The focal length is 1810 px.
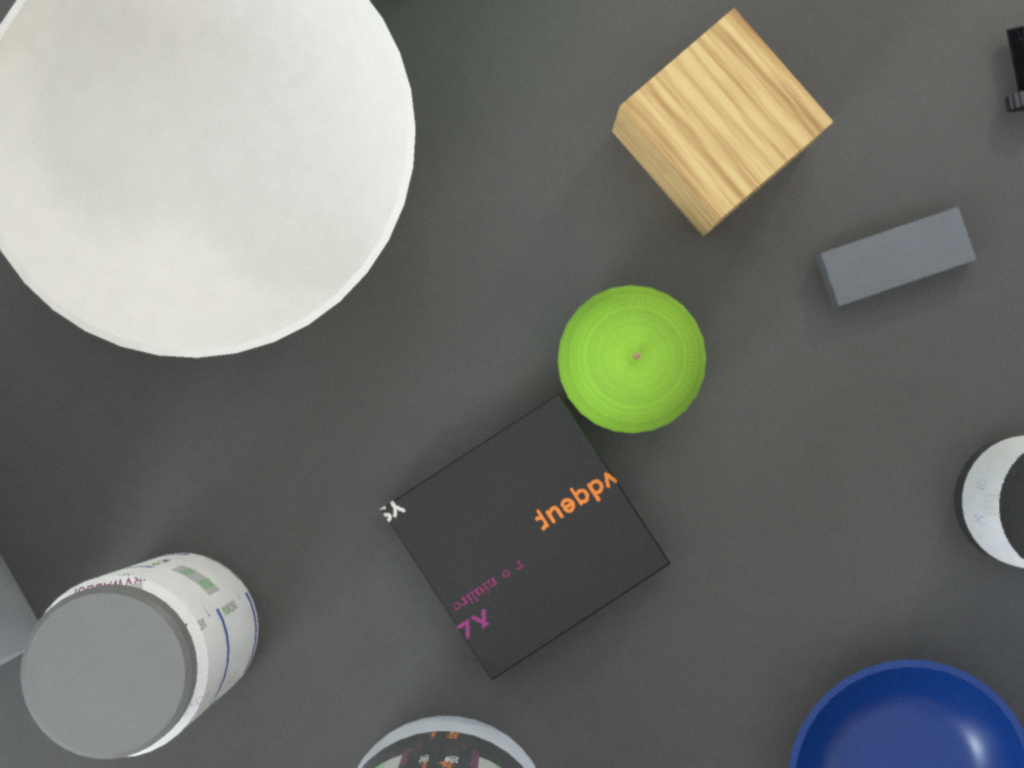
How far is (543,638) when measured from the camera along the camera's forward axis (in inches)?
29.34

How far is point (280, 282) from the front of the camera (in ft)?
2.490

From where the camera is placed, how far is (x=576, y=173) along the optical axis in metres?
0.778

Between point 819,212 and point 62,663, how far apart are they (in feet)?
1.205

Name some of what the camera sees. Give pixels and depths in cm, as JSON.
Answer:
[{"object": "box", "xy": [525, 536], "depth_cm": 74.7}, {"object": "bowl", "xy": [199, 163], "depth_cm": 77.5}]

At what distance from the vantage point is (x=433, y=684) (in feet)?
2.533

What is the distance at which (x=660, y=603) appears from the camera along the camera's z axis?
0.773 metres

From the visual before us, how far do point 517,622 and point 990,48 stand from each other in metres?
0.319

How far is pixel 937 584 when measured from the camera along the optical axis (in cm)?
77.3

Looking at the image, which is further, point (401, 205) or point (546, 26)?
point (546, 26)

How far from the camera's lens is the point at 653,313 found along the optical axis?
725 millimetres

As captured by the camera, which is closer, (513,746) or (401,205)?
(401,205)

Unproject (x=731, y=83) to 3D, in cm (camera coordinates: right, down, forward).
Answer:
(8.7, -11.9, 71.9)

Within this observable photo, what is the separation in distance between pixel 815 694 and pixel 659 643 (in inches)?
2.75

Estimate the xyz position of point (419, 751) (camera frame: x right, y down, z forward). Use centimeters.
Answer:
(-3.5, 14.0, 68.7)

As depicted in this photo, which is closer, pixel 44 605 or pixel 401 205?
pixel 401 205

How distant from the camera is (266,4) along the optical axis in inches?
29.80

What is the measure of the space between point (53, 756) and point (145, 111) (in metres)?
0.278
